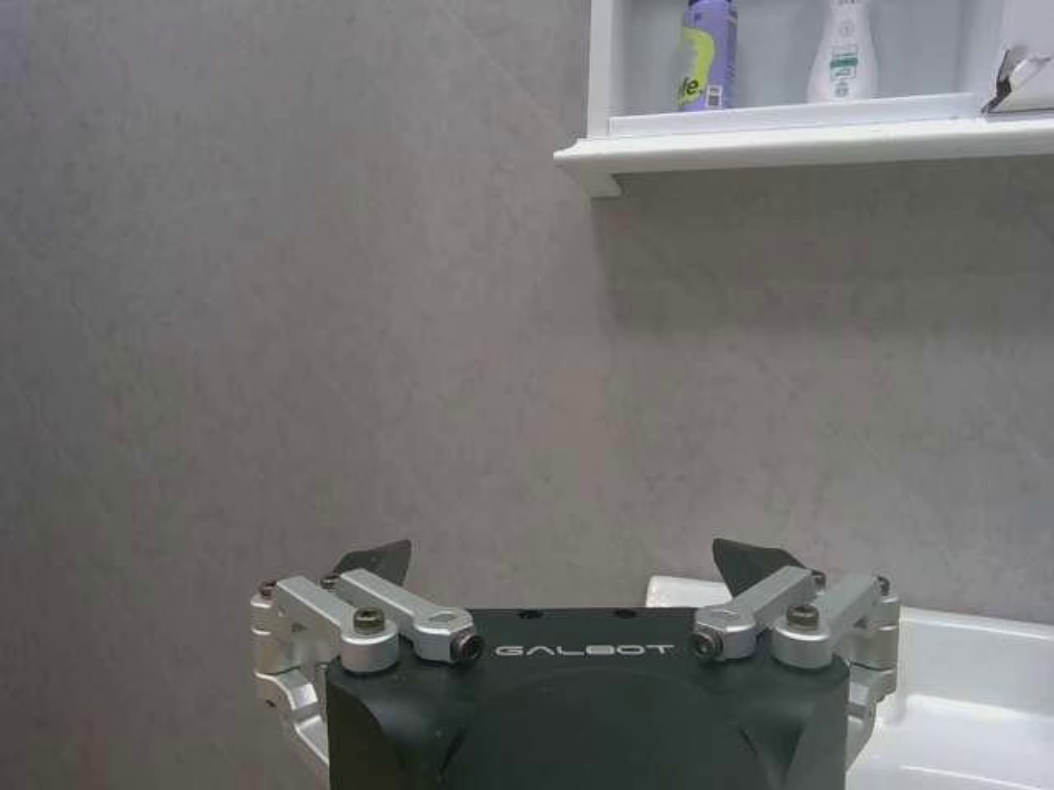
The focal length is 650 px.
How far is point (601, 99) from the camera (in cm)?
51.2
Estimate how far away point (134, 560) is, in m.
0.860
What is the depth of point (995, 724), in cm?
50.8
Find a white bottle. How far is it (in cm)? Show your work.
Position in the image: (847, 65)
Opposite edges: (819, 51), (873, 51)
Size in the image = 873 - 819 = 54 px
Actual size ≈ 3.8 cm
Distance = focal length · actual size / size in the image = 650 · 3.8 / 54 = 45.7 cm
